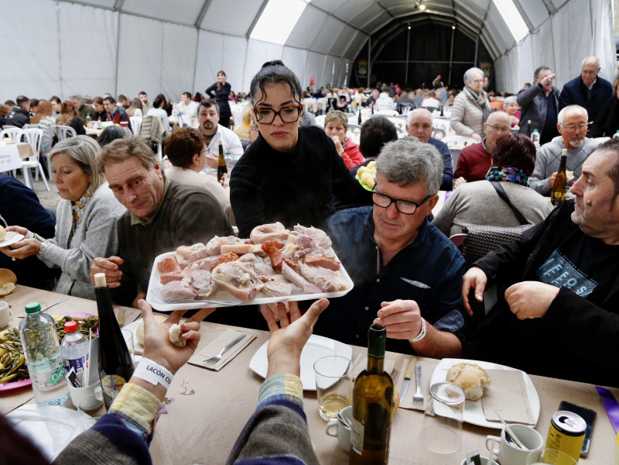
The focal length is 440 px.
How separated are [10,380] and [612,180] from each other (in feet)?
7.60

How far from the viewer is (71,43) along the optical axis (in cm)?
1063

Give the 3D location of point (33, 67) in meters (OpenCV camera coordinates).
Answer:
(-6.37, -3.79, 9.96)

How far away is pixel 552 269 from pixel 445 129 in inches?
265

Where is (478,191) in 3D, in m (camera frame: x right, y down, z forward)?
(1.06, -0.26, 2.78)

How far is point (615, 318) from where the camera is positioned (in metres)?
1.48

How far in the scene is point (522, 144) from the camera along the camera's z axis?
9.56 feet

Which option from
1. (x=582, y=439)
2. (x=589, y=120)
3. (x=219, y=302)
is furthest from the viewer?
(x=589, y=120)

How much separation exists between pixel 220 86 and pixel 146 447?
10.7 metres

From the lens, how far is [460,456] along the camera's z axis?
1.18m

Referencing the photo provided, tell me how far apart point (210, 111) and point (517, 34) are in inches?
559

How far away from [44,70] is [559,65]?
1200 centimetres

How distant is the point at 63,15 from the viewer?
33.7ft

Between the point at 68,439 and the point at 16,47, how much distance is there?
11.2 meters

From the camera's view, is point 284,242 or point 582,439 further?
point 284,242

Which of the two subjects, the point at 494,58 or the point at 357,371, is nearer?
the point at 357,371

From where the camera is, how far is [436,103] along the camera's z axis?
11119 millimetres

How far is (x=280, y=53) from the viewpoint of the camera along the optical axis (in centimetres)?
2010

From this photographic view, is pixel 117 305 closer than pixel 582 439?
No

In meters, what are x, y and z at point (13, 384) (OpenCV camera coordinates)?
(-1.00, 0.51, 1.45)

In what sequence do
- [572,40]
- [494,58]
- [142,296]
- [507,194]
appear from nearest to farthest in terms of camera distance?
[142,296]
[507,194]
[572,40]
[494,58]

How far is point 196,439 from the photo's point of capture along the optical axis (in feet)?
4.05

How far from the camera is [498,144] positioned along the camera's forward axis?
2.99m
